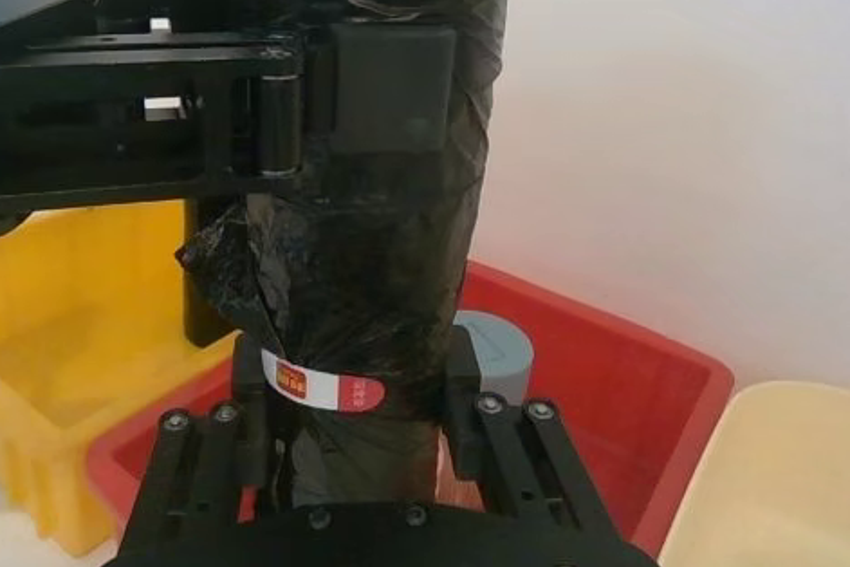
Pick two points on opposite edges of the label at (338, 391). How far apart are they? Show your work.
Physical size ≈ 2.5 cm
Edges: (264, 372), (381, 403)
Apparent size = √((381 - 264)² + (403 - 372)²) = 121 px
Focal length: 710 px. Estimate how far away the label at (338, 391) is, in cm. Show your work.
Depth = focal length × physical size / apparent size = 710 × 2.5 / 121 = 14.7 cm
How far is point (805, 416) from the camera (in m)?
0.33
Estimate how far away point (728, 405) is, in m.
0.32
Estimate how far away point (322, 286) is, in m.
0.14
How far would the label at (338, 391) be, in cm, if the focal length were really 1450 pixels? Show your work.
Depth = focal length × physical size / apparent size = 1450 × 2.5 / 121 = 30.0 cm
